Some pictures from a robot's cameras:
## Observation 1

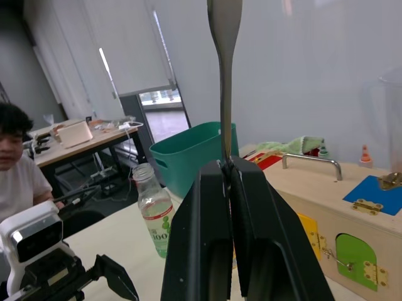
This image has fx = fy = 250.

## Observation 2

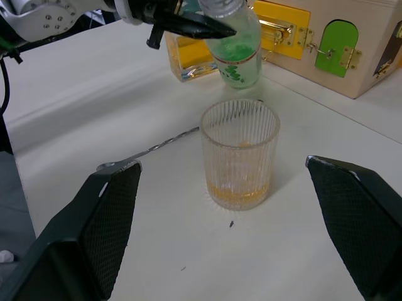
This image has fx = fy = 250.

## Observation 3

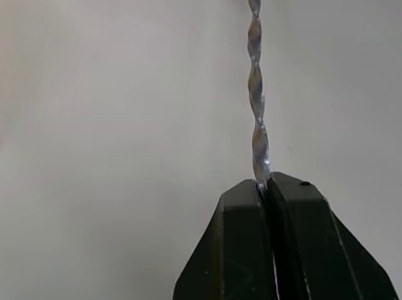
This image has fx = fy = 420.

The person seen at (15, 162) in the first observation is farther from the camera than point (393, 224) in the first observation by 0.684 m.
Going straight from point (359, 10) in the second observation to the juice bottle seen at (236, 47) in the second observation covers 0.156 m.
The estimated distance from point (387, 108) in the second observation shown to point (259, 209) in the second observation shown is 0.253 m.
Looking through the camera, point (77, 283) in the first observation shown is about 0.281 m away.
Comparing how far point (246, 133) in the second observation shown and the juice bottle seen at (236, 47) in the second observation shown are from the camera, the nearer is point (246, 133) in the second observation shown.
